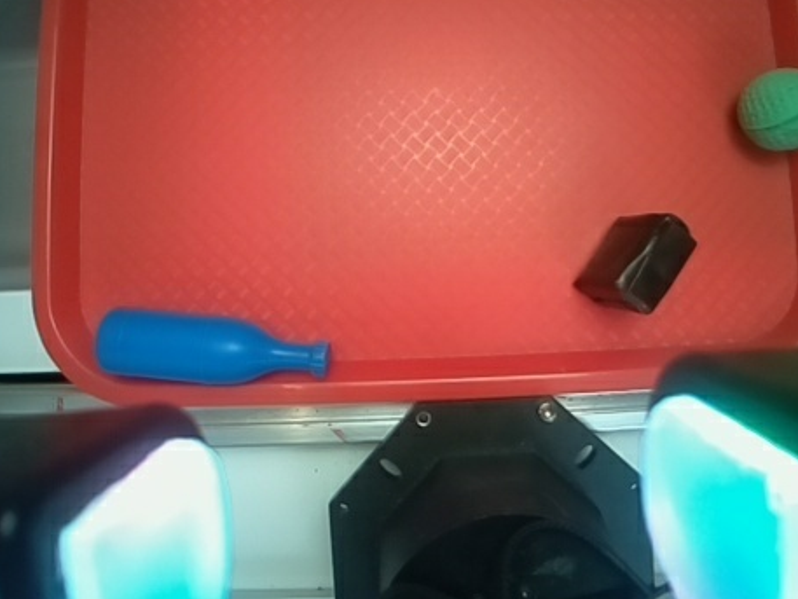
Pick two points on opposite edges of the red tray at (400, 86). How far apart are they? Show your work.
Real span ≈ 36.5 cm
Edge pixels: (36, 124), (734, 106)
Span in the image = √((734 - 36)² + (124 - 106)²) = 698 px
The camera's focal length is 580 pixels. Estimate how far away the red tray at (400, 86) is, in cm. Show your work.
Depth = focal length · real span / span in the image = 580 · 36.5 / 698 = 30.3 cm
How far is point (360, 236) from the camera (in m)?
0.293
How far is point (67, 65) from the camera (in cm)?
29.3
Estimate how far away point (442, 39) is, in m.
0.304
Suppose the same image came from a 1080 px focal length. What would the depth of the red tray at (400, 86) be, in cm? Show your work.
Depth = focal length · real span / span in the image = 1080 · 36.5 / 698 = 56.5 cm
